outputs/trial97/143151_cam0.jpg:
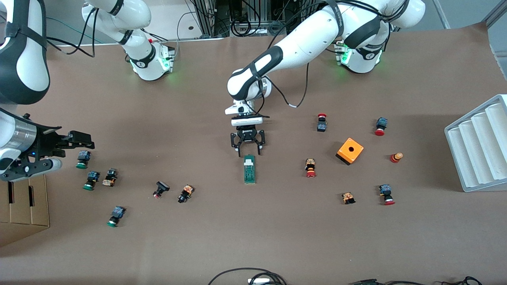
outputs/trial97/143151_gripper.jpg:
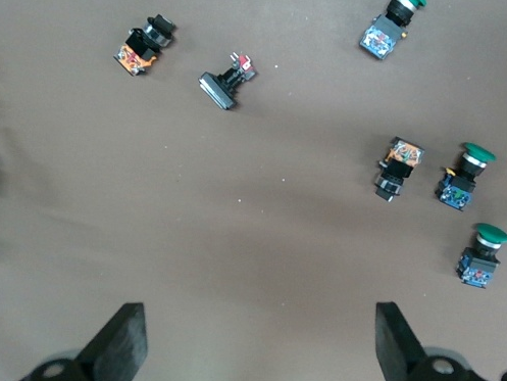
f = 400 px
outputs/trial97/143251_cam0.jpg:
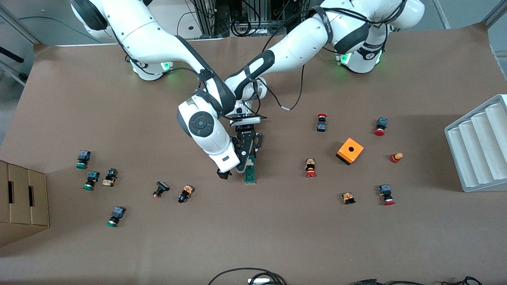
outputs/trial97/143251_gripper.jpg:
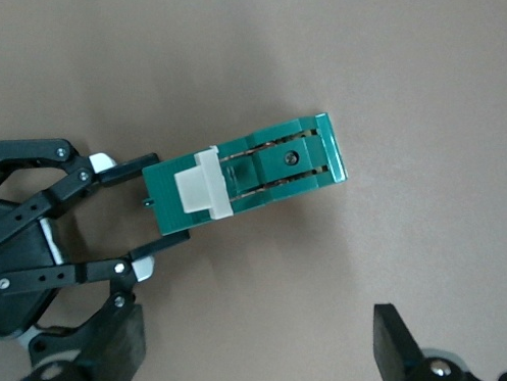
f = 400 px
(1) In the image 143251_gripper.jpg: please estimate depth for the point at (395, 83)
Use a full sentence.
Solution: The camera's distance to the point at (395, 83) comes out to 10.0 inches.
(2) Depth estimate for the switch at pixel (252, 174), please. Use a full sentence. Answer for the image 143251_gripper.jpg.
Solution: Judging by eye, the switch at pixel (252, 174) is 9.3 inches from the camera.
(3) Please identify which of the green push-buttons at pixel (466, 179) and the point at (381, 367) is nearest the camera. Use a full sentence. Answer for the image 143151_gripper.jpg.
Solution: Depth-wise, of the green push-buttons at pixel (466, 179) and the point at (381, 367), the nearer is the point at (381, 367).
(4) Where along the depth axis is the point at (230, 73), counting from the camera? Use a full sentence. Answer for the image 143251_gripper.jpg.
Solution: The distance from the camera to the point at (230, 73) is 10.4 inches.
